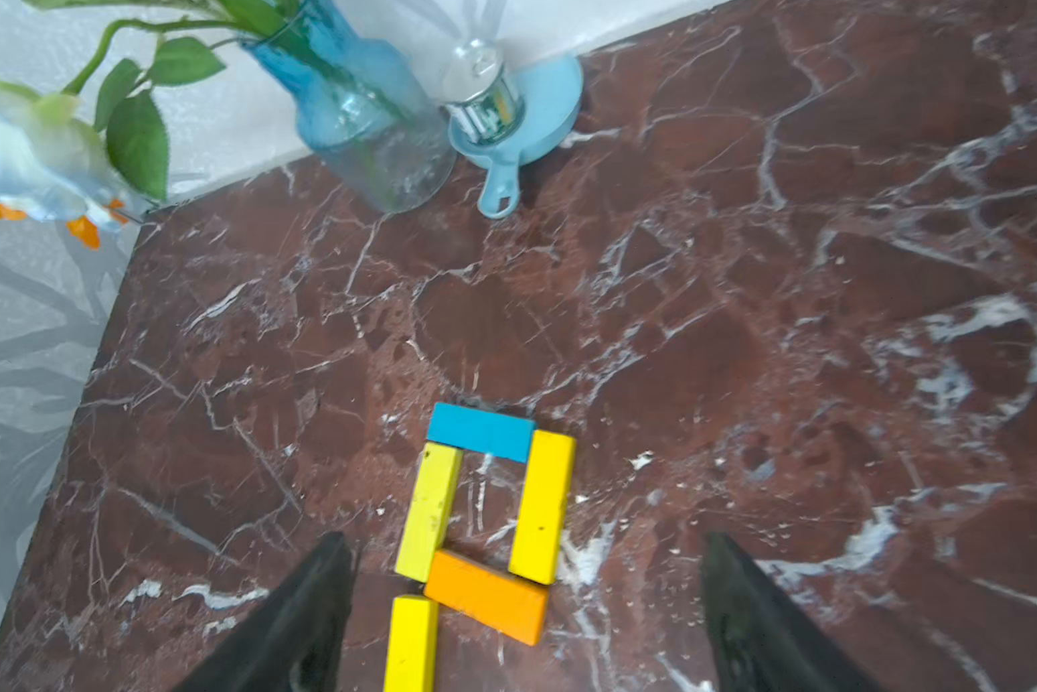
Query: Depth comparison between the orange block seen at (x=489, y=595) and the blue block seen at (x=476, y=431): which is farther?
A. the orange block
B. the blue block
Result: B
